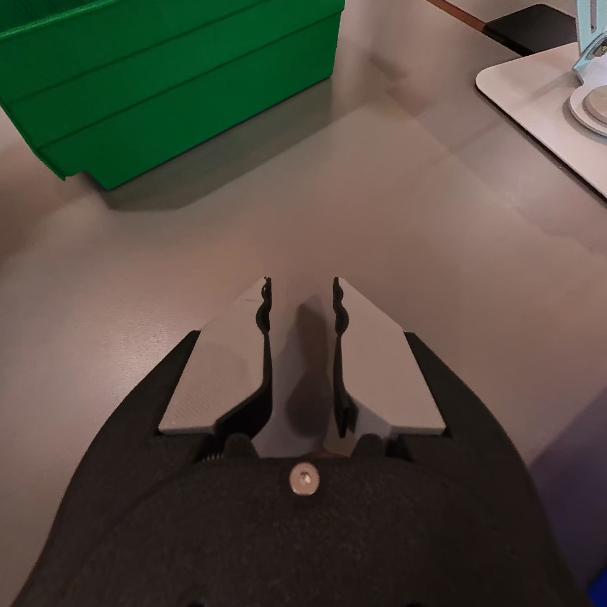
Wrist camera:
[request] Judging by depth only, is the spot at x=499, y=406 nearer to the viewer than the green bin at pixel x=164, y=82?
[reply] yes
[request] Judging by depth only, is the spot at x=322, y=41 nearer to the viewer than the grey table at pixel x=394, y=230?
[reply] no
[request] Judging by depth only, is the spot at x=327, y=258 nearer to the viewer than the spot at x=114, y=438?
[reply] no
[request] Judging by depth only, is the spot at x=186, y=52 nearer to the viewer than the spot at x=596, y=434?
[reply] no
[request] camera to the spot at x=102, y=8 distance pls
[reply] 14.6 centimetres
[request] Kindly provide the distance between the spot at x=327, y=258 and the green bin at pixel x=164, y=82.
[reply] 17.9 centimetres
[request] Based on this photo, what's the distance between the spot at x=322, y=41 and the grey table at pixel x=394, y=230?
[reply] 20.9 centimetres
